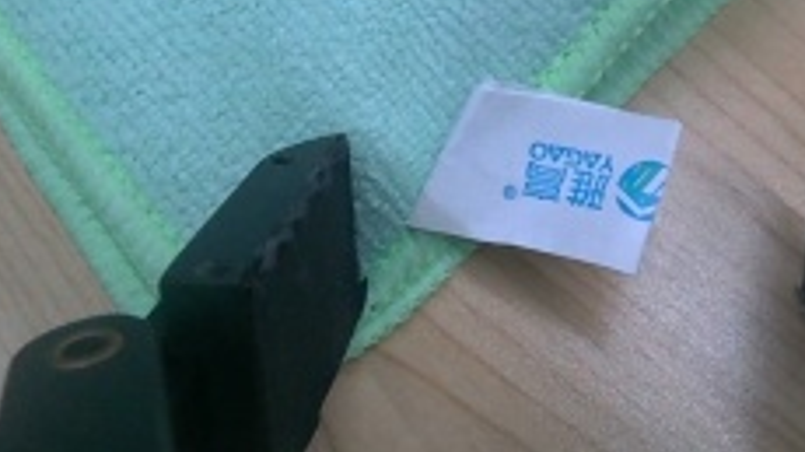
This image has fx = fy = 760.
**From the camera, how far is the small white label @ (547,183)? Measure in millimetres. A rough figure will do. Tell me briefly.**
Roughly 104 millimeters.

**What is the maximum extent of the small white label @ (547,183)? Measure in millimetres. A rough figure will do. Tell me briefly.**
close to 30 millimeters

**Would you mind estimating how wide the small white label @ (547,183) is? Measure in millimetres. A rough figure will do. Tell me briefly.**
My estimate is 21 millimeters.

